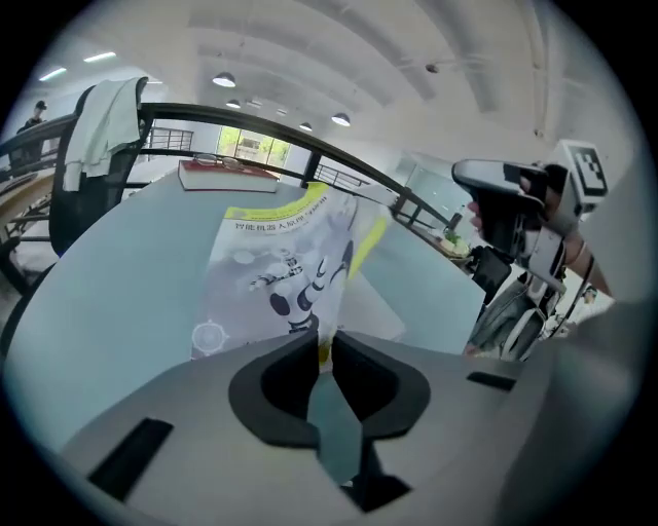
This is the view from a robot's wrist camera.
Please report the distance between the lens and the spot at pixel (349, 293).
0.18 metres
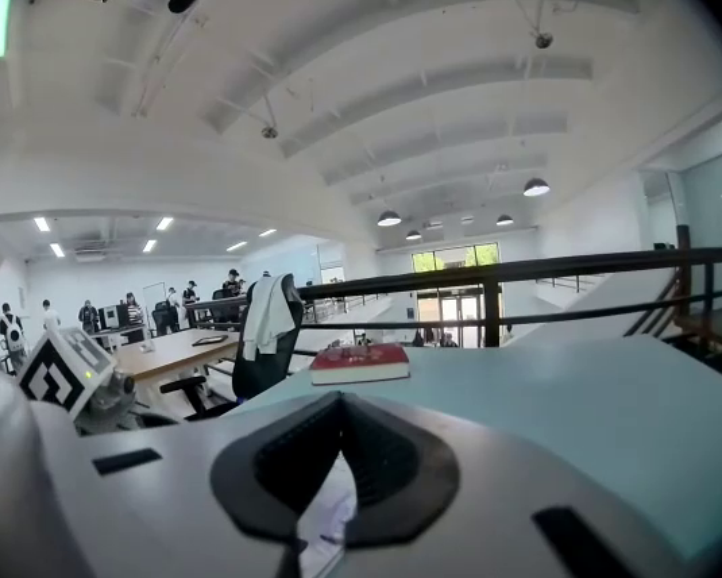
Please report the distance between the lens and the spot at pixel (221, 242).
5.13 metres
